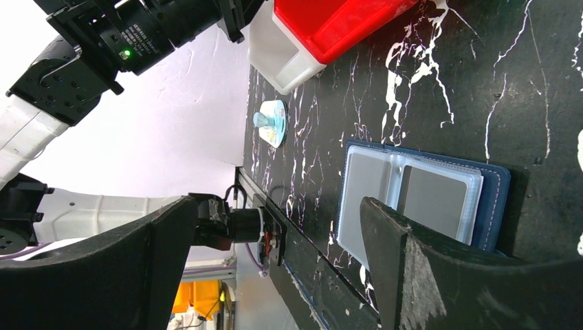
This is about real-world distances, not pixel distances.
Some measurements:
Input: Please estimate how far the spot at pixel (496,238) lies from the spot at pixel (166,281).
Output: roughly 6.1 inches
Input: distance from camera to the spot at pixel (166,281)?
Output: roughly 4.5 inches
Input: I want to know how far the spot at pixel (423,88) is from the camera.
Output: roughly 8.0 inches
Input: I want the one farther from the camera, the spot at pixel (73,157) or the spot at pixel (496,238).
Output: the spot at pixel (73,157)
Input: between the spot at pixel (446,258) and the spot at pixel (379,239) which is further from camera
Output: the spot at pixel (379,239)
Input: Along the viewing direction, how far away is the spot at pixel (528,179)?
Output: roughly 5.5 inches
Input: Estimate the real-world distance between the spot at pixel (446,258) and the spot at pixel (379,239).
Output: roughly 1.9 inches
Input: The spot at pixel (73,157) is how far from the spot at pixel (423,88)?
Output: roughly 30.5 inches
